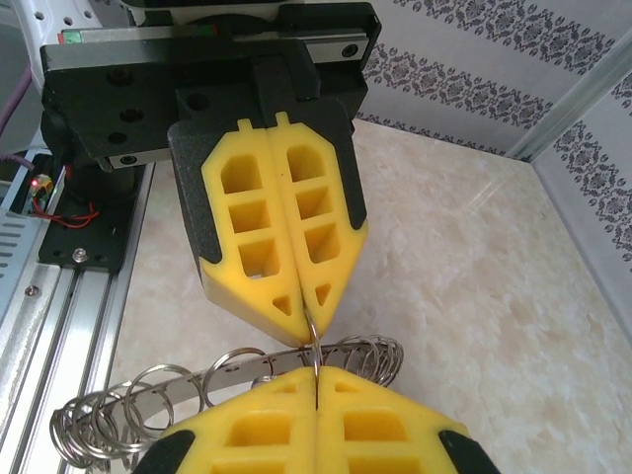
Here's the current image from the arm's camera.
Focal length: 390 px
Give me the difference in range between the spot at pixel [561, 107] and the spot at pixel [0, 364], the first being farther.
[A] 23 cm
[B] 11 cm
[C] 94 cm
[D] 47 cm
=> [D]
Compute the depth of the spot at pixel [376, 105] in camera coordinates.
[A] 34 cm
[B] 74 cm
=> [B]
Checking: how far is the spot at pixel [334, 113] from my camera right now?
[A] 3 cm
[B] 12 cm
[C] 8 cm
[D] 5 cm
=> [B]
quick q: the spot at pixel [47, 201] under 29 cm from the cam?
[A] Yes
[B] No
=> [B]
